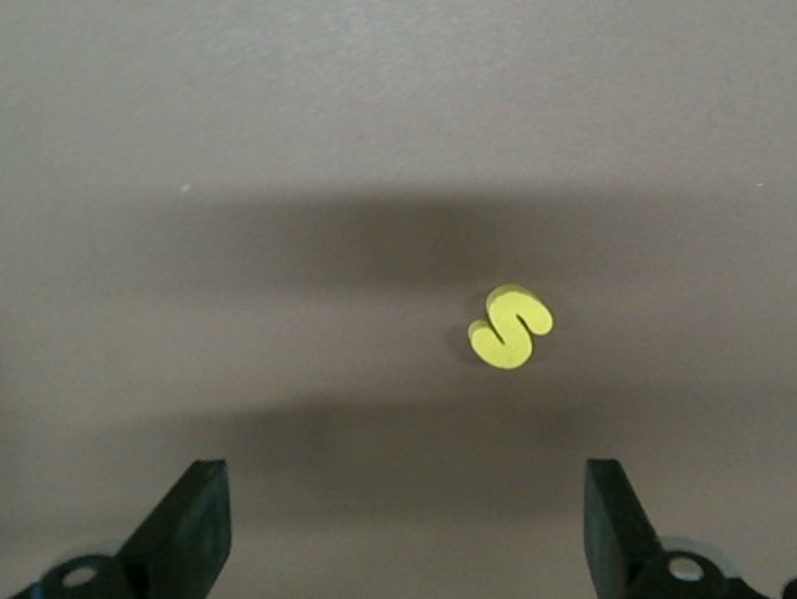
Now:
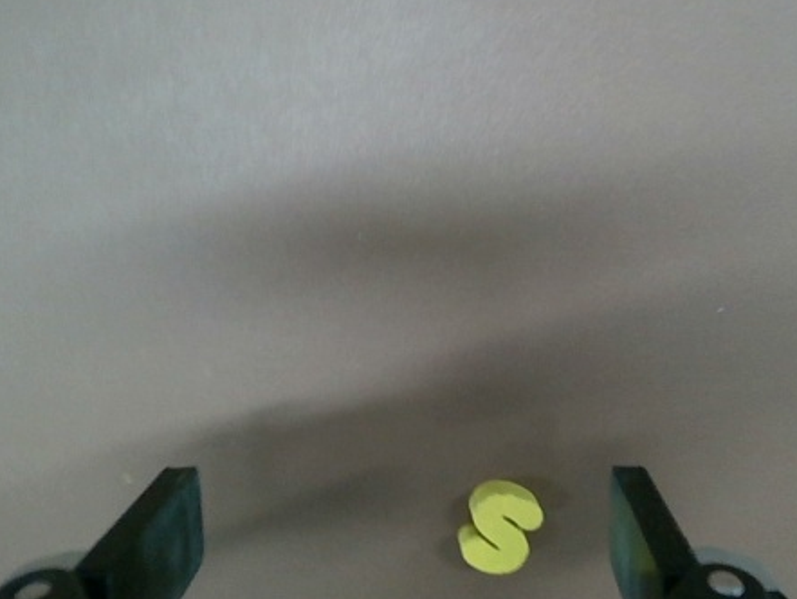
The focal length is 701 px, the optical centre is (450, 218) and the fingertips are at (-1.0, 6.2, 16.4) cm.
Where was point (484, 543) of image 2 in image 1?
[493, 336]
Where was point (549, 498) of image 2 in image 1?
[559, 313]
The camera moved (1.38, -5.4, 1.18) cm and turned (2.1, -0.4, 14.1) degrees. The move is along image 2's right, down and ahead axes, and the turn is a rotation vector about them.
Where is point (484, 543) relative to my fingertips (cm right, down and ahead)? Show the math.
In image 1: (493, 336)
Lens distortion: small
With the camera's turn undone = (493, 336) rotated by (-2.1, 0.4, -14.1) degrees = (529, 348)
Disparity in y = 348 - 543 = -195 px
Pixels from centre = 348 - 218 = 130 px
Depth = (focal length × move down - pixels from centre × move ahead) / disparity = (701 × (-5.4) - 130 × 1.18) / (-195) = (-3785.4 - 153.4) / (-195) = -3938.8 / (-195) = 20.2 cm
Right of the camera = (x - centre x) × depth / focal length = (484 - 450) × 20.2 / 701 = 1.0 cm
Down from the camera = (y - centre y) × depth / focal length = (543 - 218) × 20.2 / 701 = 9.4 cm
Offset = (right, down, depth) - fingertips = (1.0, 9.4, 20.2) - (-1.0, 6.2, 16.4) = (2.0, 3.2, 3.8) cm
Between the fingers? no
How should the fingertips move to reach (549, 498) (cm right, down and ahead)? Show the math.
In image 1: (559, 313)
Lens distortion: small
With the camera's turn undone = (559, 313) rotated by (-2.1, 0.4, -14.1) degrees = (588, 309)
Disparity in y = 309 - 498 = -189 px
Pixels from centre = 309 - 218 = 91 px
Depth = (focal length × move down - pixels from centre × move ahead) / disparity = (701 × (-5.4) - 91 × 1.18) / (-189) = (-3785.4 - 107.38) / (-189) = -3892.78 / (-189) = 20.6 cm
Right of the camera = (x - centre x) × depth / focal length = (549 - 450) × 20.6 / 701 = 2.9 cm
Down from the camera = (y - centre y) × depth / focal length = (498 - 218) × 20.6 / 701 = 8.2 cm
Offset = (right, down, depth) - fingertips = (2.9, 8.2, 20.6) - (-1.0, 6.2, 16.4) = (3.9, 2.0, 4.2) cm
Between the fingers? no
